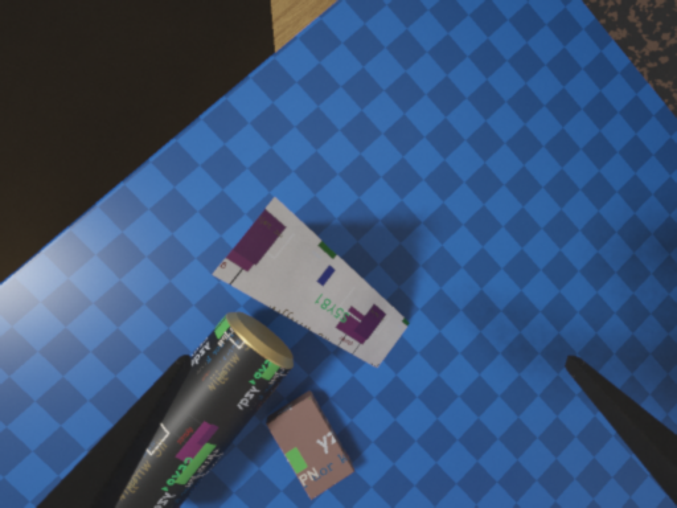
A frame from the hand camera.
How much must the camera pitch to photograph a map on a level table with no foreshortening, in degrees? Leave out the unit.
7

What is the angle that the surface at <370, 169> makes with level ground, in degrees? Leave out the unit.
0

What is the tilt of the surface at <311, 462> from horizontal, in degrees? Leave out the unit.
0

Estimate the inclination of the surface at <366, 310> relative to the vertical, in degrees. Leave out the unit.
47

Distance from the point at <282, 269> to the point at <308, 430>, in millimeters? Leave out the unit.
136

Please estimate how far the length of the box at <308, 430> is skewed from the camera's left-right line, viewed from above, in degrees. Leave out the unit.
60

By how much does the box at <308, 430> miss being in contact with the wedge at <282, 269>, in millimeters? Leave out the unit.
40

